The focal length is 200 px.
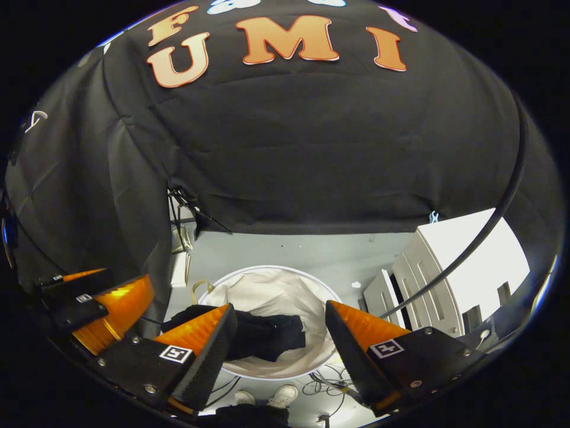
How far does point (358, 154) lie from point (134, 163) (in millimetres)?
1136

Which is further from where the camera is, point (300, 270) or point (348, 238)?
point (348, 238)

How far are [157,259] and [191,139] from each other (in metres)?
0.815

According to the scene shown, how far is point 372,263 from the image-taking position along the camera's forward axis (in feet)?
3.416

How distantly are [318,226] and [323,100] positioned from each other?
0.836 m

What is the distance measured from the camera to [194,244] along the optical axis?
121.1cm

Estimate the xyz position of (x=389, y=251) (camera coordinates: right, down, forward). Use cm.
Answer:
(68.7, 27.0, 109.5)

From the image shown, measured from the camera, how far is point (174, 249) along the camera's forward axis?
1.103m

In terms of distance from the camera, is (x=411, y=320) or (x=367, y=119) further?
(x=367, y=119)

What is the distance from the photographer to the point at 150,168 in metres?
0.842

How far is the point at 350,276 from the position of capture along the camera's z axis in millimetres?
981

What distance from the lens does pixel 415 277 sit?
469 mm

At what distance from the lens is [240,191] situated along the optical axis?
3.287 ft

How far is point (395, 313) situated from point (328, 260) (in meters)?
0.600

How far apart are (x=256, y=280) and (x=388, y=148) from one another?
34.29 inches

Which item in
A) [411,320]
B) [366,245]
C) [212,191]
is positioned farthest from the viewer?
[366,245]

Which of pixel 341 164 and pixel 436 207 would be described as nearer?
pixel 341 164

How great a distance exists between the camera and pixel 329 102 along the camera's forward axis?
0.638 meters

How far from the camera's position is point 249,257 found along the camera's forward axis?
1114 millimetres

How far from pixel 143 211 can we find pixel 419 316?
51.73 inches

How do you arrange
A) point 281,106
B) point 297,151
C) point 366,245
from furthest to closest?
point 366,245
point 297,151
point 281,106

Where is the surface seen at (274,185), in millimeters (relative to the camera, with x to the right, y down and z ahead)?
(-56, -166, 974)

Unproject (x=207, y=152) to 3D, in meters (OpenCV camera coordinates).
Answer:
(-0.370, -0.340, 0.821)
